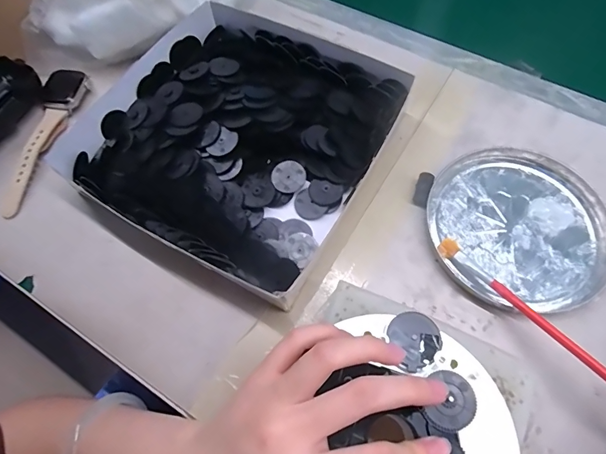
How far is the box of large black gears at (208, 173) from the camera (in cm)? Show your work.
Opposite edges: (128, 70), (363, 211)
Real size ≈ 22.2 cm
Size in pixels = √((363 − 128)² + (211 − 70)²) = 274 px
Focal length ≈ 380 px
Distance = focal length × real size / size in pixels = 380 × 22.2 / 274 = 30.8 cm
